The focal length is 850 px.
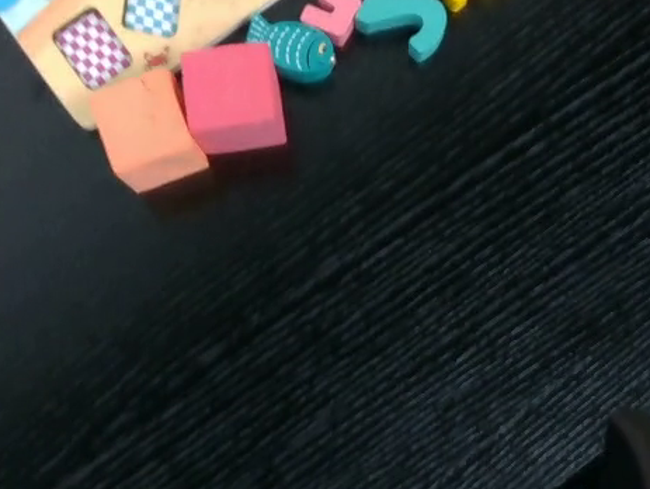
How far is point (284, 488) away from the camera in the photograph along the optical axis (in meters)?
0.35

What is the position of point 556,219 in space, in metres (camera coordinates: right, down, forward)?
(0.100, -0.011, 0.366)

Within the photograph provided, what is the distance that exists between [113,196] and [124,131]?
0.04m

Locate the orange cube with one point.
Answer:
[148,131]

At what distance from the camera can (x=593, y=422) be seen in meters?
0.35

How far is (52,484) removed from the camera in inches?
13.94

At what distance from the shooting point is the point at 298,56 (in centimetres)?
37.9

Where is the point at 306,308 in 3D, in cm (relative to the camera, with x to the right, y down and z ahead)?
(-0.8, 2.7, 36.4)

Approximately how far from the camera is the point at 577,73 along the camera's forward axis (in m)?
0.38

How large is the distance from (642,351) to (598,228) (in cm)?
5.5

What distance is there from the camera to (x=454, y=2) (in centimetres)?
38.5

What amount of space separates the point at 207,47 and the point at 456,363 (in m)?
0.18

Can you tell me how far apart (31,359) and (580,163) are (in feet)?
0.82

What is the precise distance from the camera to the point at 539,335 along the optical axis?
1.165ft

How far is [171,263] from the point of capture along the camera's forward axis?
1.224ft
